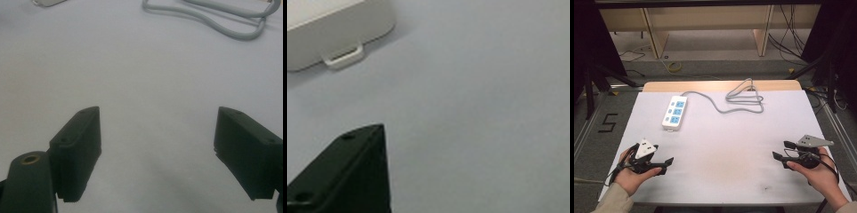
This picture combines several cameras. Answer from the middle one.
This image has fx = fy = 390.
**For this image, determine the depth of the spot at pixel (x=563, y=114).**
18.2 centimetres

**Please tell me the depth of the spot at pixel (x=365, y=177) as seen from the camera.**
8.7 centimetres

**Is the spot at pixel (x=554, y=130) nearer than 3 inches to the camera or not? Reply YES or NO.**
NO

